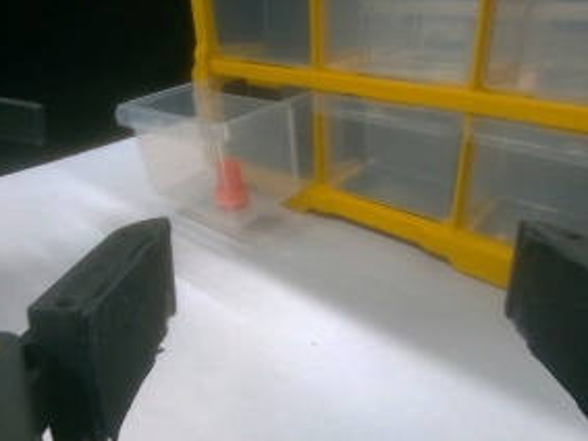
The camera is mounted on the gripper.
pixel x=532, y=127 z-depth (inches) = 10
pixel x=258, y=281 / pixel x=532, y=98 distance (inches) = 8
lens-to-pixel x=136, y=26 distance (inches) = 23
